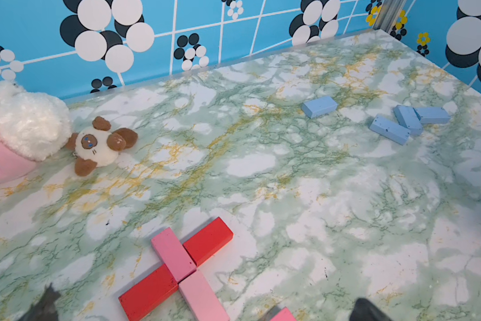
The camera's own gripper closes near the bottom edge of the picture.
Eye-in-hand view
Could you estimate how far the pale pink block at pixel x=203, y=302 is from the camera in meters?
0.340 meters
How far ahead of the fingertips, along the gripper's axis, is the red block at pixel x=144, y=297 in meters?
0.167 meters
What distance along the pointing axis separates the jaws from the pink rectangular block at pixel x=168, y=246 in meters?
0.221 meters
